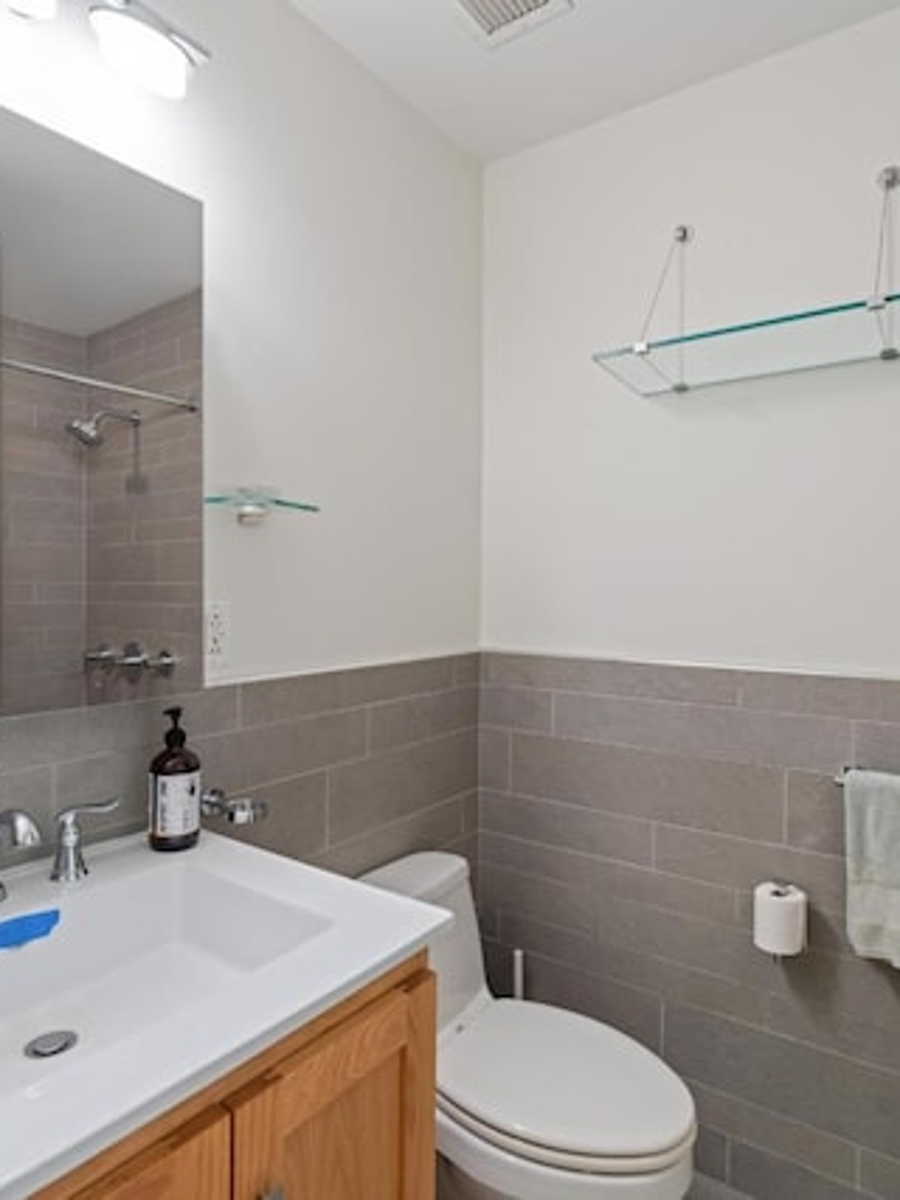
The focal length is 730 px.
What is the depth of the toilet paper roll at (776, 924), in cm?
150.1
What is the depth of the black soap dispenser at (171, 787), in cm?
120.4
